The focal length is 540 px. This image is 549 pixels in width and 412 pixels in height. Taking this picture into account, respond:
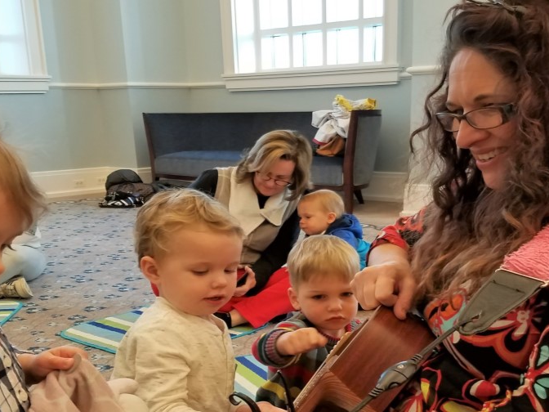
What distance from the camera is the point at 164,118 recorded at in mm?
5012

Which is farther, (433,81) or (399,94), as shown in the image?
(399,94)

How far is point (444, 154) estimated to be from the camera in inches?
40.6

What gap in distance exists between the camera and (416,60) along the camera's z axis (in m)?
3.56

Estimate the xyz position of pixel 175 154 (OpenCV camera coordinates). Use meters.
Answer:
(-0.87, -0.45, 4.82)

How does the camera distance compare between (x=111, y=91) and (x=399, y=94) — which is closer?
(x=399, y=94)

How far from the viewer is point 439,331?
0.86m

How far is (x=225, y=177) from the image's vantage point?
2.32m

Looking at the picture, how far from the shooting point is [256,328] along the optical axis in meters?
2.07

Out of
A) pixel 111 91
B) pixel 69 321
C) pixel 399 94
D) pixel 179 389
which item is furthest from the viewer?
pixel 111 91

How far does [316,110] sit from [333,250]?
3503 mm

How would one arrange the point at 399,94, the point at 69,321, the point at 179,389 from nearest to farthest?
1. the point at 179,389
2. the point at 69,321
3. the point at 399,94

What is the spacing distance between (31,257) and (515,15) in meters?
2.44

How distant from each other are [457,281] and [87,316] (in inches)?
69.8

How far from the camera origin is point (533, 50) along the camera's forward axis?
29.7 inches

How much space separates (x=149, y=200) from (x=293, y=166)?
1.09 m

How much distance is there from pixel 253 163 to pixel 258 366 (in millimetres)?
821

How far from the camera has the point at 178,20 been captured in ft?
17.7

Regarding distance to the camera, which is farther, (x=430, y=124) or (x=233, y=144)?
(x=233, y=144)

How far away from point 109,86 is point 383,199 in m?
2.79

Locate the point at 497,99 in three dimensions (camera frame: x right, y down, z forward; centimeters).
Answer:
(34, -16, 80)

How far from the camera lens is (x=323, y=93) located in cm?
473

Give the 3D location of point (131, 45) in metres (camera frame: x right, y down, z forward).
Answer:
(-1.32, -1.50, 5.12)
